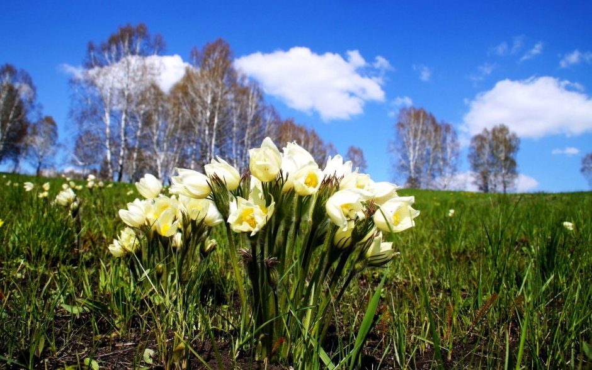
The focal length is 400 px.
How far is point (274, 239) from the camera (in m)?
0.424
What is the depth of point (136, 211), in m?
0.560
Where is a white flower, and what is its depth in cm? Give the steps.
Position in the image: (346, 206)
Endpoints: (329, 217), (367, 192)
Size in pixels = √((367 − 329)² + (217 − 192)²) = 45 px
Real size ≈ 4.3 cm
Distance = focal length × real size / size in pixels = 400 × 4.3 / 45 = 38.2 cm
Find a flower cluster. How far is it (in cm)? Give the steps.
Position in the image: (273, 228)
Endpoints: (119, 213), (411, 226)
Size in pixels = √((411 − 119)² + (226 − 213)²) = 292 px
Real size ≈ 31.3 cm
Distance = focal length × real size / size in pixels = 400 × 31.3 / 292 = 42.9 cm
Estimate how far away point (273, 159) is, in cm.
38.9
